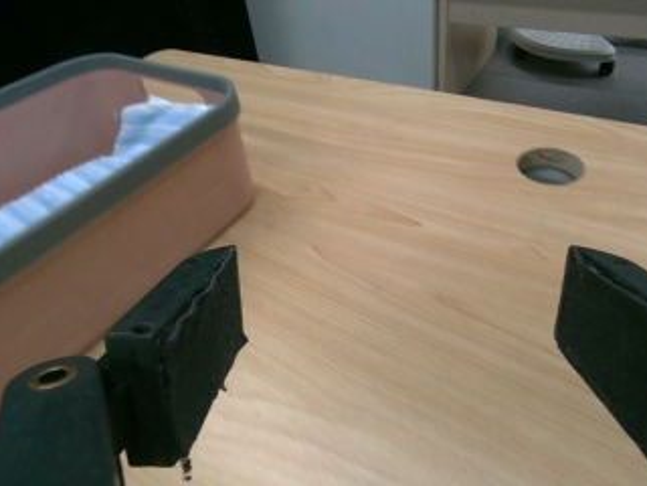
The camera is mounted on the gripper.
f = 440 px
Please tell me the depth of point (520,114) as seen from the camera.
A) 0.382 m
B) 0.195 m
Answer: A) 0.382 m
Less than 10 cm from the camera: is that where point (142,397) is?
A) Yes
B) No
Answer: A) Yes
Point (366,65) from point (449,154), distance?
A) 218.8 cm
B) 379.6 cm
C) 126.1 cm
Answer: C) 126.1 cm
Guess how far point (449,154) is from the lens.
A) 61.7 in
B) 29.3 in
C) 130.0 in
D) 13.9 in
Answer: D) 13.9 in
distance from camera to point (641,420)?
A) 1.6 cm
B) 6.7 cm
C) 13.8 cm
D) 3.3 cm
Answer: B) 6.7 cm
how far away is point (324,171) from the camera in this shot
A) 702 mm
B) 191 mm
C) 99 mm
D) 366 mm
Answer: D) 366 mm
